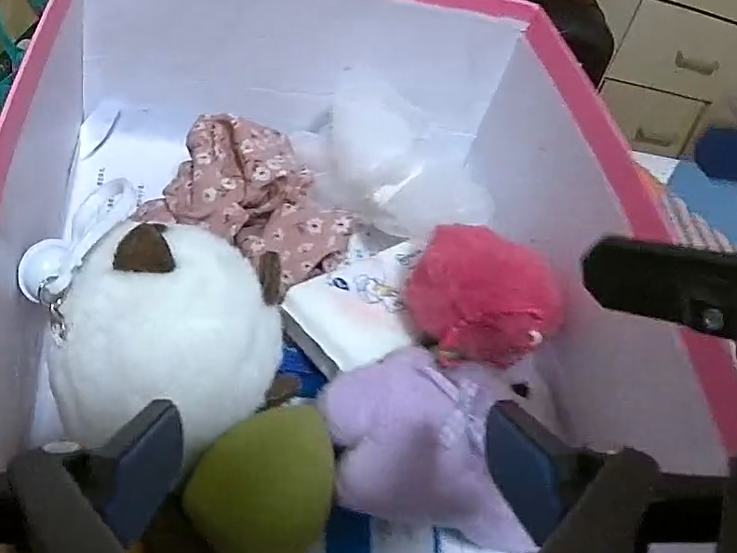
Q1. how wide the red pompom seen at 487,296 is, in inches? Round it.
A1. About 2 in, judging by the image.

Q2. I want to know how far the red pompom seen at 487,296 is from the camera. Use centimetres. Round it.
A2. Looks like 23 cm.

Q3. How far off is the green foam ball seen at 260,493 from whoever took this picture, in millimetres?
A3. 183 mm, roughly.

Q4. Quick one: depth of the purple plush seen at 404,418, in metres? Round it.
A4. About 0.20 m.

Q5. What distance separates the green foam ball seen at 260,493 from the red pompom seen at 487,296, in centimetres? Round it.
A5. That's roughly 10 cm.

